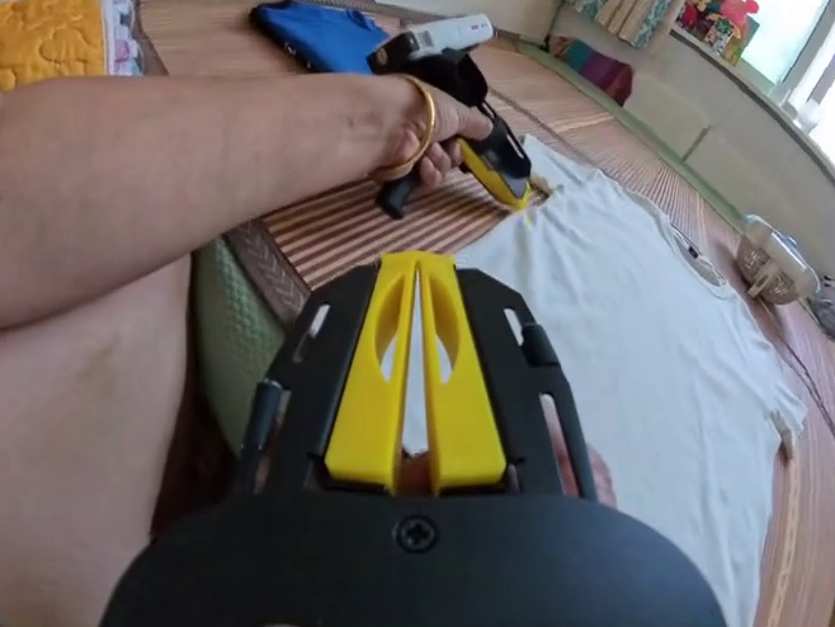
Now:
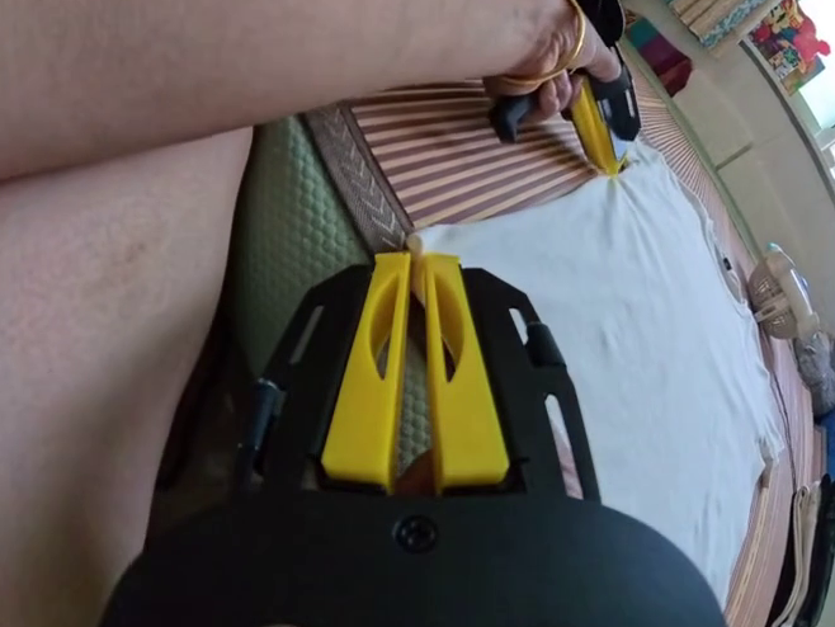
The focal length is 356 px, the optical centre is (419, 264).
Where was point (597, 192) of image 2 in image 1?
[508, 230]
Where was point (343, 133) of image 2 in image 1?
[256, 241]
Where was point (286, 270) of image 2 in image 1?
[227, 350]
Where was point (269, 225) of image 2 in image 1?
[213, 320]
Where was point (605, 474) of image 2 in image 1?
hidden
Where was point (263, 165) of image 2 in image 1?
[203, 276]
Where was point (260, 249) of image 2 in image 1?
[211, 339]
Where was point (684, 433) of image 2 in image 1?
[655, 432]
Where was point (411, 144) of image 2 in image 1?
[316, 234]
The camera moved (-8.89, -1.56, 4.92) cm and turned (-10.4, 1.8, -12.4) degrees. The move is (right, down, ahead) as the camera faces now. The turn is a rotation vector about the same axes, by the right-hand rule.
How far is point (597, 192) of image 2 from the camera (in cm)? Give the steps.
Match in image 1: (508, 230)
Lens distortion: too large to triangulate
Depth ≈ 37.7 cm
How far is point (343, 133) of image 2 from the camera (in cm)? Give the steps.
Match in image 1: (256, 241)
Lens distortion: too large to triangulate
Depth ≈ 23.9 cm
